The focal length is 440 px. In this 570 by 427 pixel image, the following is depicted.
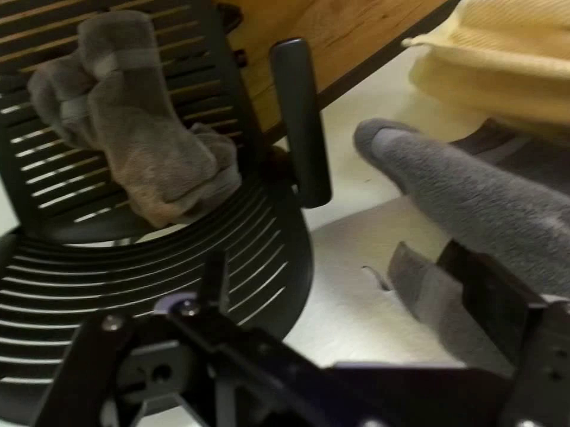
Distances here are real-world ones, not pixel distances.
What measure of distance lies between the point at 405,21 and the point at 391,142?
96.5 centimetres

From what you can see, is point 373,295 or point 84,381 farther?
point 373,295

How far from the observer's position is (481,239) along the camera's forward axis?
0.375 m

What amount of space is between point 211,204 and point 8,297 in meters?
0.349

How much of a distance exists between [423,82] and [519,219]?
0.523 meters

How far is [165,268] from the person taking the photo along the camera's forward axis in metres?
0.685

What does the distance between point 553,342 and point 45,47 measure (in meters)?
0.828

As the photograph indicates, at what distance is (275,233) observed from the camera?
0.579m

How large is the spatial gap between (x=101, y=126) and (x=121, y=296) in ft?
0.999

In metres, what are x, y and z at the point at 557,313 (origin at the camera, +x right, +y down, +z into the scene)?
(0.071, 0.026, 0.117)

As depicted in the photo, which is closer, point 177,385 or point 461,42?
point 177,385

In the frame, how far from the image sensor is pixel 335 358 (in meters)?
0.551

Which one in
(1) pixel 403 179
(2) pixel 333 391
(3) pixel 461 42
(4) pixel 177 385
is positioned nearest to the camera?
(2) pixel 333 391

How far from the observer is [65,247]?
772 mm

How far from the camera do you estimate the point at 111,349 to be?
9.6 centimetres

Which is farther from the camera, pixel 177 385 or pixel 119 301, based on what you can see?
pixel 119 301

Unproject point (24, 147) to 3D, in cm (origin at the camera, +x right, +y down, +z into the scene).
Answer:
(-46.4, -11.7, 75.9)

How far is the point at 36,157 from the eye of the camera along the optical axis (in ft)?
2.532

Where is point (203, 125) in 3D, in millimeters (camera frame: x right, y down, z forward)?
(-150, -162, 794)

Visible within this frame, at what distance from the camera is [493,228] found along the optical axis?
1.187ft

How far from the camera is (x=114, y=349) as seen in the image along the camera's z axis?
96mm

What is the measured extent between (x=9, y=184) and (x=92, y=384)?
827 mm

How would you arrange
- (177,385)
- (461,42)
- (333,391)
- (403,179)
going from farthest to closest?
(461,42) → (403,179) → (177,385) → (333,391)
